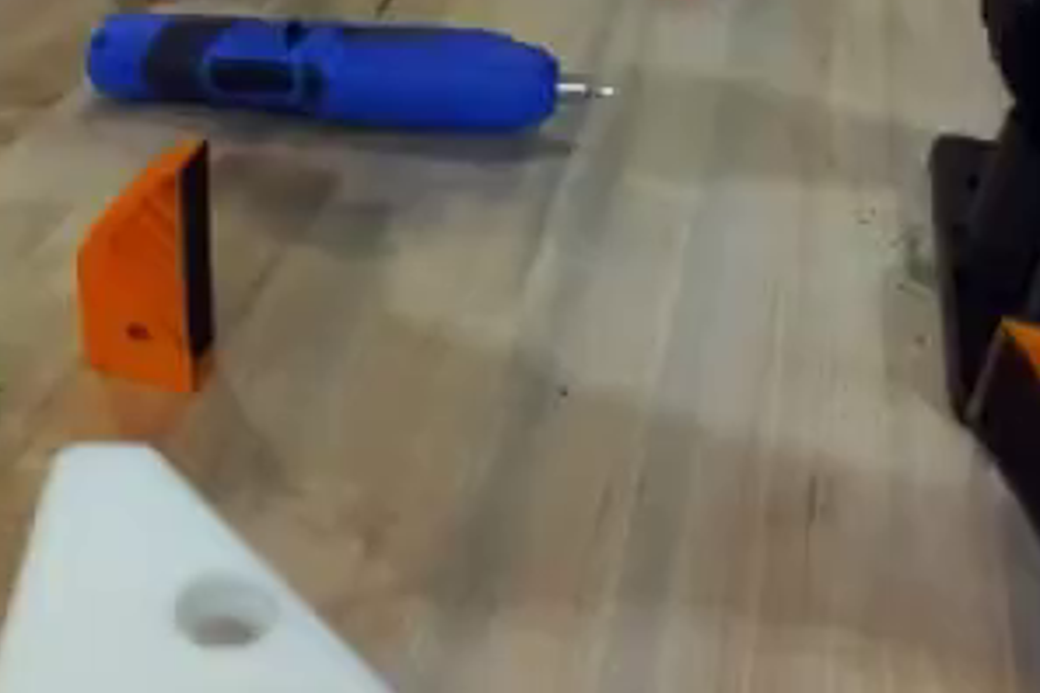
[INFO] est. length of the blue screwdriver: 23.6 centimeters.
[INFO] the blue screwdriver depth (from camera): 54.0 centimeters.
[INFO] width of the blue screwdriver in scene: 4.2 centimeters.
